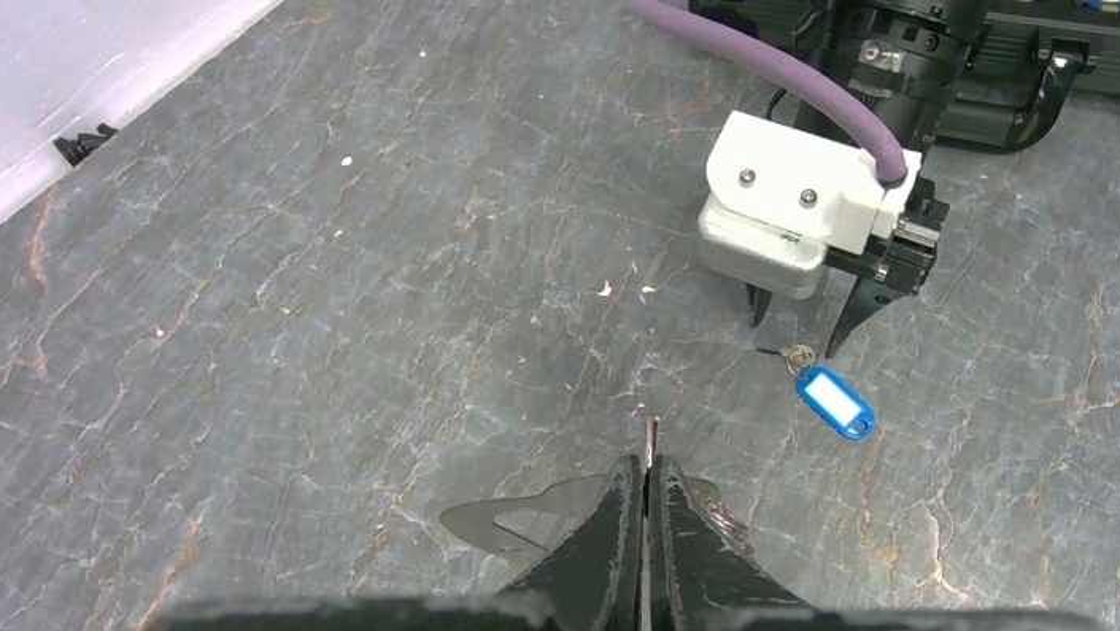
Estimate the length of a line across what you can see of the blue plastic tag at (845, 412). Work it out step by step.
True size ≈ 4.8 cm
Endpoints: (805, 372), (868, 435)
Apparent size = sqrt((868 - 805)^2 + (435 - 372)^2) = 89 px
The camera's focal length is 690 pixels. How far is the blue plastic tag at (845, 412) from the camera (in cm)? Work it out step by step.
Depth = focal length * true size / apparent size = 690 * 4.8 / 89 = 37.2 cm
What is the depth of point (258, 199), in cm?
44.7
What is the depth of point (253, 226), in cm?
44.1
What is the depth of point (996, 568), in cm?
34.8
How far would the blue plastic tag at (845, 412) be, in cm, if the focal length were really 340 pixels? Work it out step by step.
Depth = focal length * true size / apparent size = 340 * 4.8 / 89 = 18.3 cm
